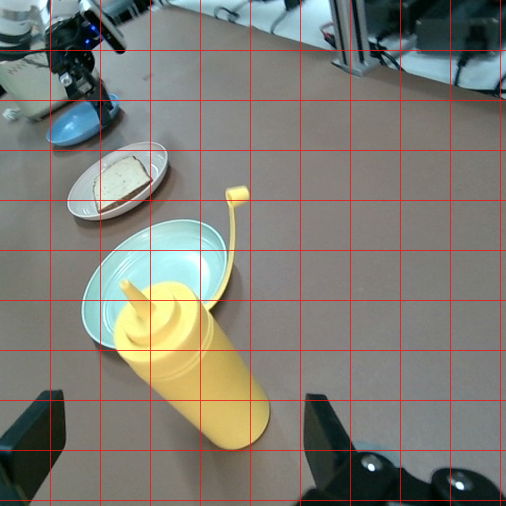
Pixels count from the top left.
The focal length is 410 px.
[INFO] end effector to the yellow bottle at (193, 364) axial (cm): 8
